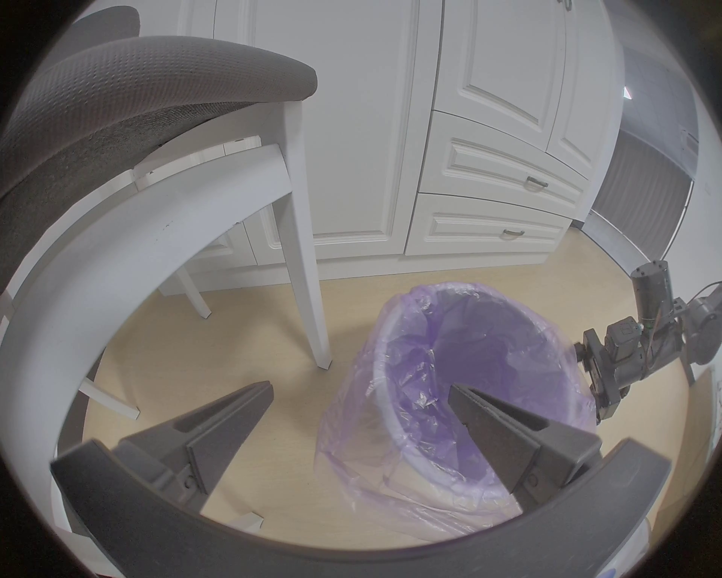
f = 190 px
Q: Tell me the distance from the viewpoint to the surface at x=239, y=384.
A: 345 mm.
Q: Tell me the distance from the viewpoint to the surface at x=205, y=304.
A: 435 mm.
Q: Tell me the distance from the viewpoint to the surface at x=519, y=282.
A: 623 mm.
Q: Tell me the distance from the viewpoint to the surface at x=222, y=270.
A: 473 mm.
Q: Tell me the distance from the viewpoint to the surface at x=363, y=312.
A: 500 mm.
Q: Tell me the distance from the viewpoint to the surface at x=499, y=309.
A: 219 mm.
